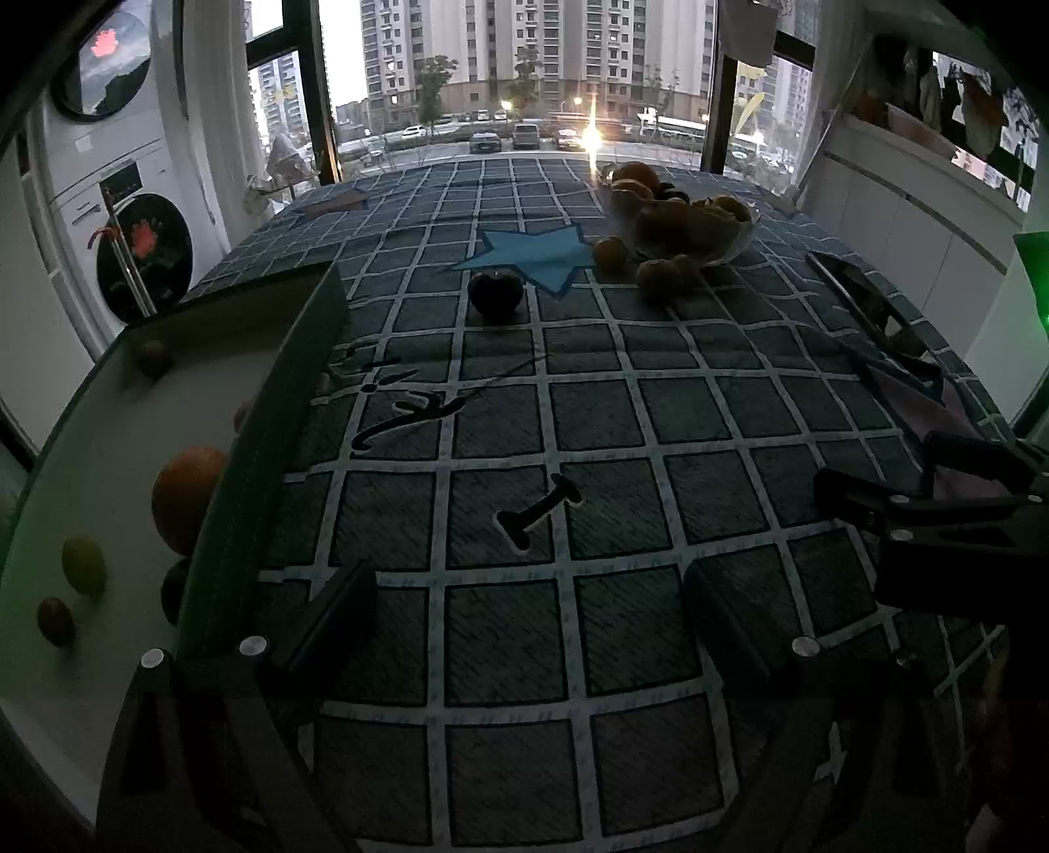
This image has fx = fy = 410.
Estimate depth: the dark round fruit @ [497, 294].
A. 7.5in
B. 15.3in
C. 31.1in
A.
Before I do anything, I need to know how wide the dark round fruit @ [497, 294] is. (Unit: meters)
0.026m
